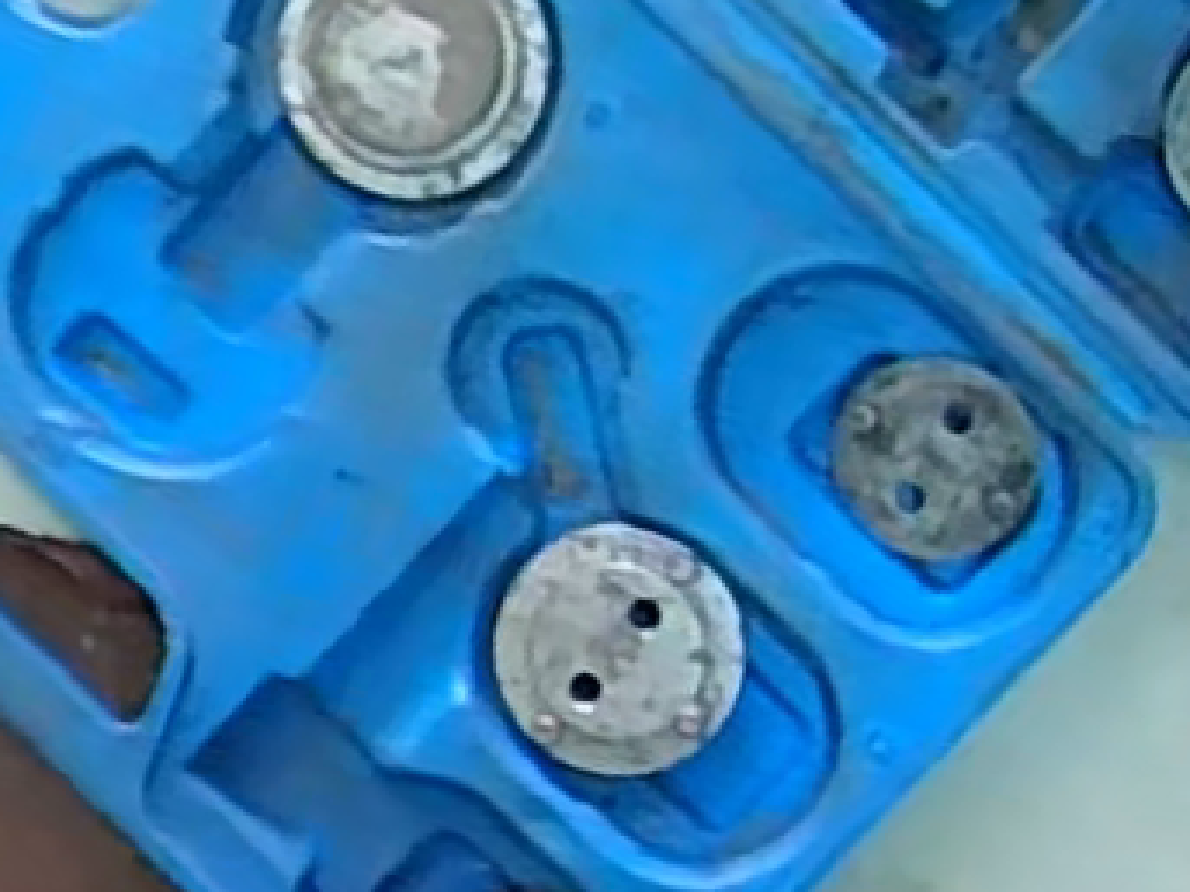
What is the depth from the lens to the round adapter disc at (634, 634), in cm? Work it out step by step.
Edges: (490, 649), (747, 649)
Real size parallel to the image plane ≈ 5.2 cm
Size in the image = 747 − 490 = 257 px
Focal length ≈ 2100 px
Depth = focal length × real size ÷ size in the image = 2100 × 5.2 ÷ 257 = 42.5 cm
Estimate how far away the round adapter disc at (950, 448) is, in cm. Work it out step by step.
Edges: (826, 460), (1048, 460)
Real size parallel to the image plane ≈ 4.4 cm
Size in the image = 1048 − 826 = 222 px
Depth = focal length × real size ÷ size in the image = 2100 × 4.4 ÷ 222 = 41.6 cm
